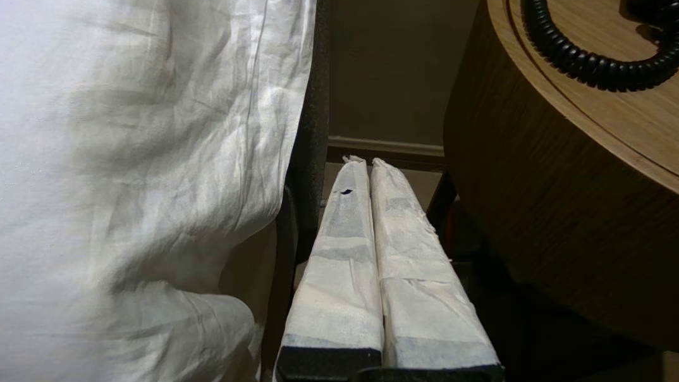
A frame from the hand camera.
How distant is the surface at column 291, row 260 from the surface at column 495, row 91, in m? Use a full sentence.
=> Between the surface at column 495, row 91 and the surface at column 291, row 260, the distance is 0.308 m.
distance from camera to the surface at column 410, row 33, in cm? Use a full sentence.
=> Measured from the camera, the surface at column 410, row 33 is 68.3 cm away.
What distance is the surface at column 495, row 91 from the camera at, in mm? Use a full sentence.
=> The range from the camera to the surface at column 495, row 91 is 304 mm.
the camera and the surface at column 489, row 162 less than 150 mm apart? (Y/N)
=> N
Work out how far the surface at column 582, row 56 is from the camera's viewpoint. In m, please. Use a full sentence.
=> Seen from the camera, the surface at column 582, row 56 lies at a depth of 0.270 m.
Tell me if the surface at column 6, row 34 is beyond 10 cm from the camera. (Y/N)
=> Y
